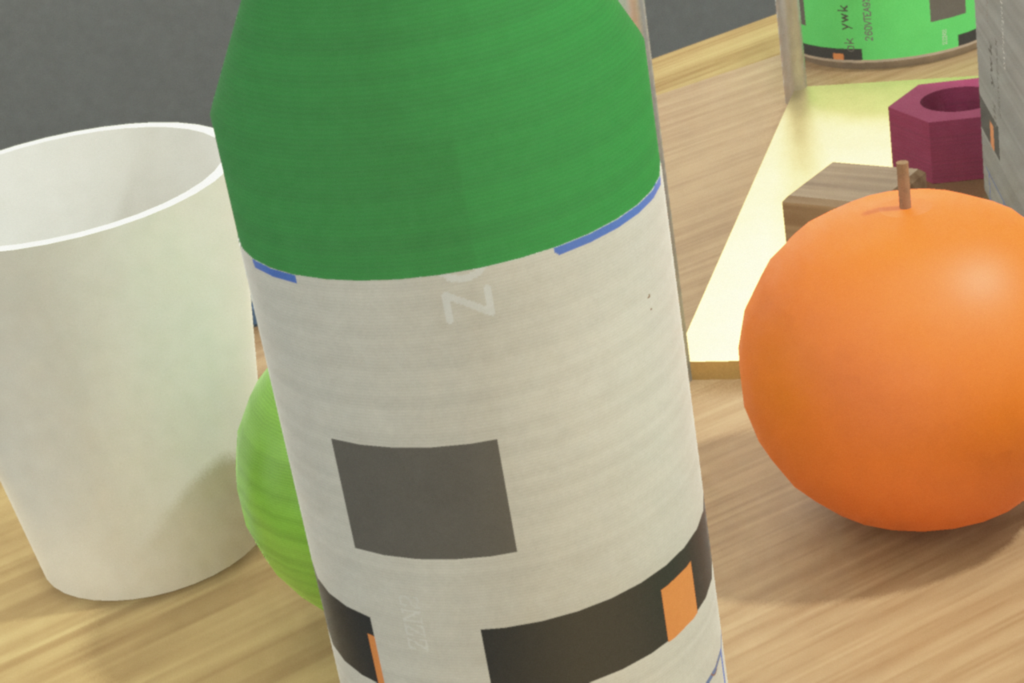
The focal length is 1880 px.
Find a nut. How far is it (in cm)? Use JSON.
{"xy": [939, 130], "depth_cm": 58.0}
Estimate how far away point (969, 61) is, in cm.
71.0
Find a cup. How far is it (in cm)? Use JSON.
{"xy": [123, 357], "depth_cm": 41.0}
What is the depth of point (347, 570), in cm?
30.2
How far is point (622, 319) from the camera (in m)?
0.284
